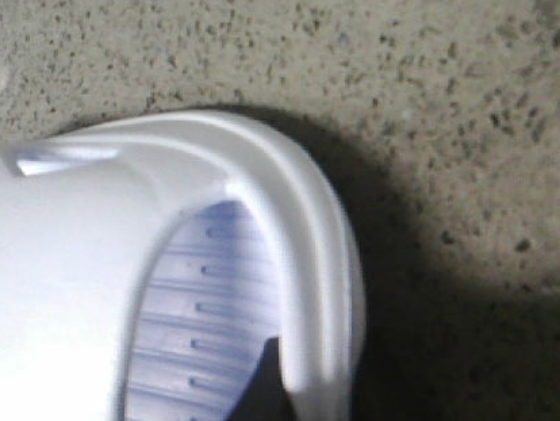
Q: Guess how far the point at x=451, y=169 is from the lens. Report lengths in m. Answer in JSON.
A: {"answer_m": 0.118}
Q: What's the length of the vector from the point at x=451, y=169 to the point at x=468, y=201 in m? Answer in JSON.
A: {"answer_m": 0.007}
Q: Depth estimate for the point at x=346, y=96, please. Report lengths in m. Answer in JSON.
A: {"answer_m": 0.133}
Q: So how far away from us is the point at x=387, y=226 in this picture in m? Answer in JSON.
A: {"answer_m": 0.127}
